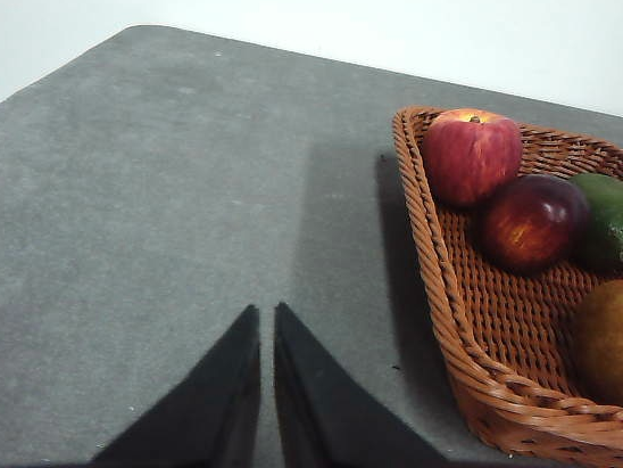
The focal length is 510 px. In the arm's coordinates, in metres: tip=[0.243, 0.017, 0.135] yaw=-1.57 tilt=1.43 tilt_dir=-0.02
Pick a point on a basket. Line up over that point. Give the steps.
Basket: pixel (500, 322)
Going straight down, the gripper lands: below the image
Error right in the image: about 0.150 m
Error up in the image: about 0.135 m
Image right, in the arm's axes = (cos(yaw), sin(yaw)) = (cos(-1.57), sin(-1.57)) = (0.001, -1.000)
Image up, in the arm's axes = (-sin(yaw), cos(yaw)) = (1.000, 0.001)
Move = error right * image right + error up * image up = 0.150 * (0.001, -1.000) + 0.135 * (1.000, 0.001) = (0.135, -0.150) m
New position = tip + move = (0.243, 0.017) + (0.135, -0.150) = (0.378, -0.133) m
Length of the move = sqrt(0.135^2 + (-0.150)^2) = 0.202 m
Lined up already (within 0.02 m)? 0.202 >= 0.02, so no
